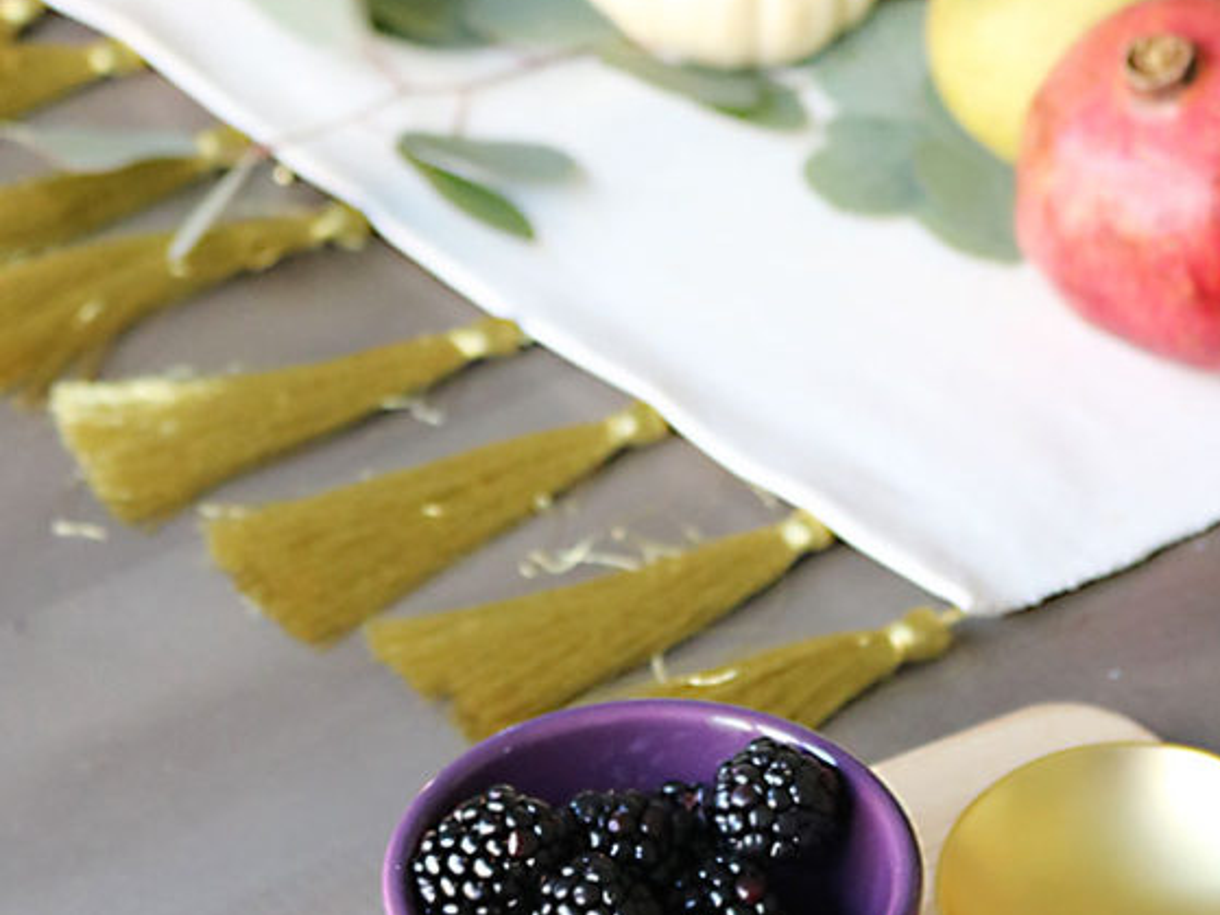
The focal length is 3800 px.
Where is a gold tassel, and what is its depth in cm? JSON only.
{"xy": [245, 413], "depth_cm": 84.7}
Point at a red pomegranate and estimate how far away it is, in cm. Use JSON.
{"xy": [1214, 177], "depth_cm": 83.6}
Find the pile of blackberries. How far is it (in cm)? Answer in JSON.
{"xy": [638, 896], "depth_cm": 65.6}
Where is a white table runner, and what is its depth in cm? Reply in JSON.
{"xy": [740, 276], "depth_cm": 90.6}
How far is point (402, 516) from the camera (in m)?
0.82
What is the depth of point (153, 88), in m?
0.97
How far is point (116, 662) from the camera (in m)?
0.79
